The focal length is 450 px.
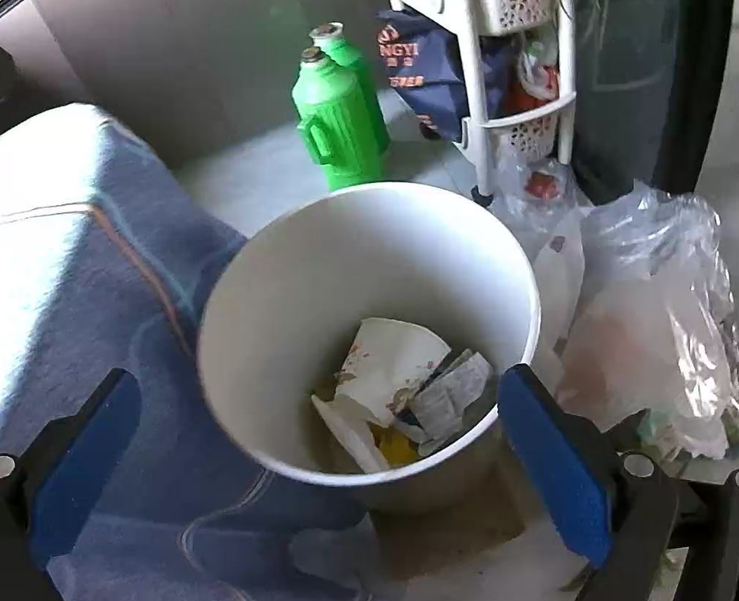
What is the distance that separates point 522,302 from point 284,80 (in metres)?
1.043

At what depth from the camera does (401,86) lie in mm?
800

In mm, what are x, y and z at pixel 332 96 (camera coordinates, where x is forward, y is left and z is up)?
(753, 62, 367)

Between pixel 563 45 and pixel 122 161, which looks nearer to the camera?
pixel 122 161

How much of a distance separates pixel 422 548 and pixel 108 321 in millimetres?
343

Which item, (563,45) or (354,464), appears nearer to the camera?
(354,464)

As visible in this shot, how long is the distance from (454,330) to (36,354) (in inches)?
12.25

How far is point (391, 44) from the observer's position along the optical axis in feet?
2.462

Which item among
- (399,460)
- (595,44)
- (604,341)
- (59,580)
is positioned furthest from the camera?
(595,44)

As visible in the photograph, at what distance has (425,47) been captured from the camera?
729 millimetres

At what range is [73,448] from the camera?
0.070 m

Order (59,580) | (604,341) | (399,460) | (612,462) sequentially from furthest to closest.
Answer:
(604,341) → (399,460) → (59,580) → (612,462)

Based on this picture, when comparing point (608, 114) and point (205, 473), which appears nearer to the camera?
point (205, 473)

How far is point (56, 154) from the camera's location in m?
0.262

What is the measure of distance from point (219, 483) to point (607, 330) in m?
0.486

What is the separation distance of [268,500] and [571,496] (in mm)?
317

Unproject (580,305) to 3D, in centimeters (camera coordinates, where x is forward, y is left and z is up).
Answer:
(59.0, -30.0, -1.4)

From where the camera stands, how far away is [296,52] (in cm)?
100.1

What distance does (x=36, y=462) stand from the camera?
0.207ft

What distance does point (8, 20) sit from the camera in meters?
0.671

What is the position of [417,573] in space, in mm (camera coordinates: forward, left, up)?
(368, -52, -259)

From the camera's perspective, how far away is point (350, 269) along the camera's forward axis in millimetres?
352

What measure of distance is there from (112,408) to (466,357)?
12.35 inches
